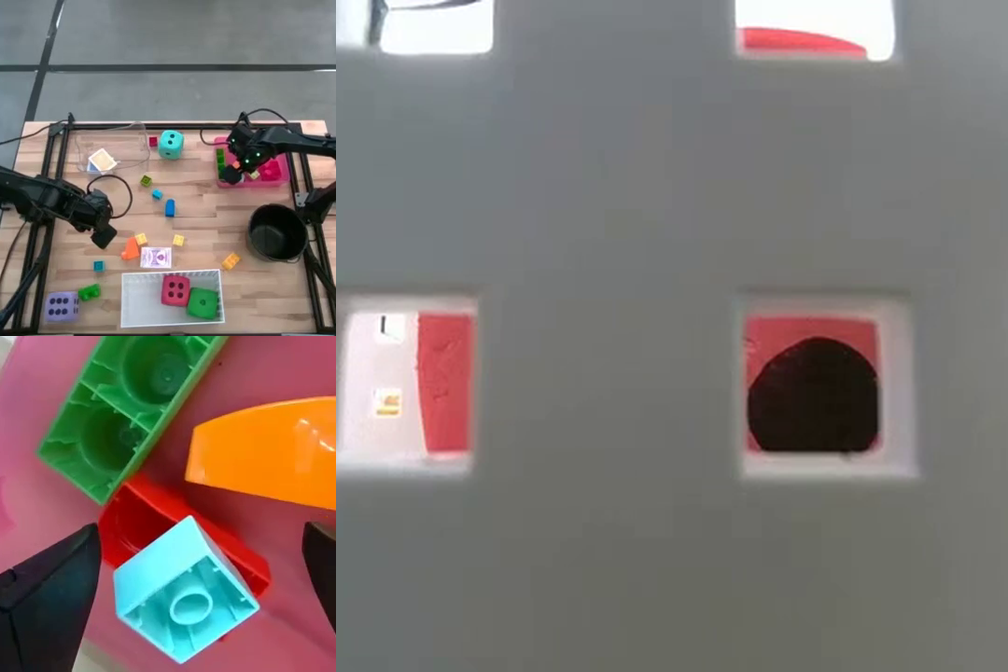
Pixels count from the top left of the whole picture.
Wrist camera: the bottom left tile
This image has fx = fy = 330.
Operator: Is the separation between the light-blue block located at [185, 590] and the tool tip below 0.046 metres? Reply YES or NO.
Robot: YES.
Operator: Describe the move, relative to the hand, that would put the fingertips at the long green block located at [139, 390]. Answer in m.
Robot: Left 0.025 metres, up 0.046 metres and forward 0.028 metres.
Operator: How far away is the pink tray located at [6, 425] from the hand's fingertips? Answer in m.
Robot: 0.118 metres.
Operator: How far ahead of your fingertips is the red block located at [134, 525], counting only the way the gripper faces? Answer in m.
Robot: 0.014 metres.
Operator: Where does the red block located at [134, 525] sit laterally compared with the fingertips? Answer in m.
Robot: Left 0.027 metres.
